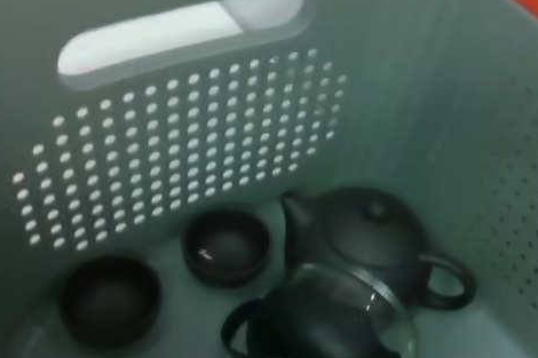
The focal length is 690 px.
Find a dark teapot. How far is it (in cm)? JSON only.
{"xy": [350, 229], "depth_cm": 35.1}
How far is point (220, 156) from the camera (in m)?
0.353
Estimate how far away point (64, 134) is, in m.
0.285
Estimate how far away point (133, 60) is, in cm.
29.2
